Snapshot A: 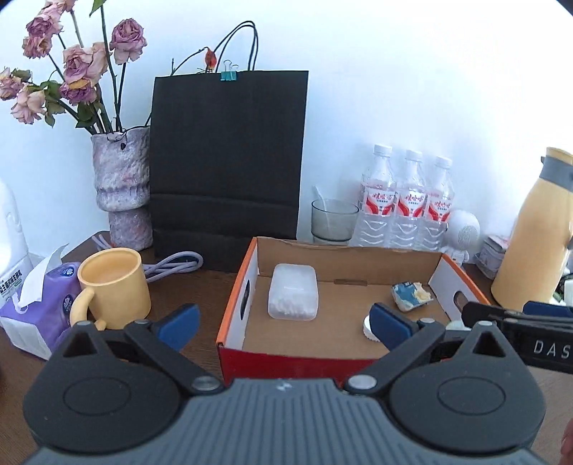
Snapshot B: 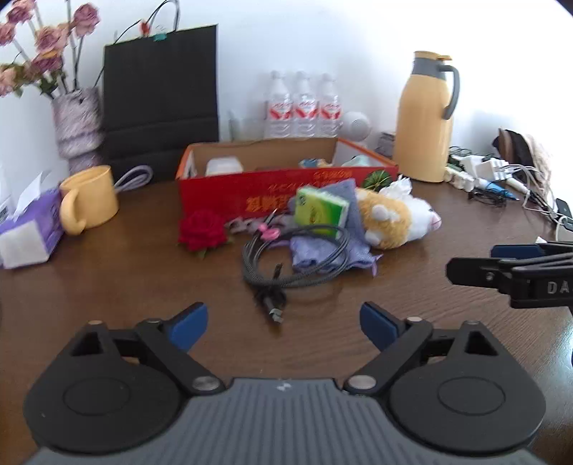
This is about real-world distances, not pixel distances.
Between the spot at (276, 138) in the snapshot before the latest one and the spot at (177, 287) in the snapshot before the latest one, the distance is 27cm.
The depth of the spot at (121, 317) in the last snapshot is 21cm.
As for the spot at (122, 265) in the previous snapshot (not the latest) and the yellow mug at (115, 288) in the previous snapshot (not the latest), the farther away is the spot at (122, 265) in the previous snapshot (not the latest).
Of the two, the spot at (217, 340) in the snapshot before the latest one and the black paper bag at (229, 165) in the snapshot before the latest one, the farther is the black paper bag at (229, 165) in the snapshot before the latest one.
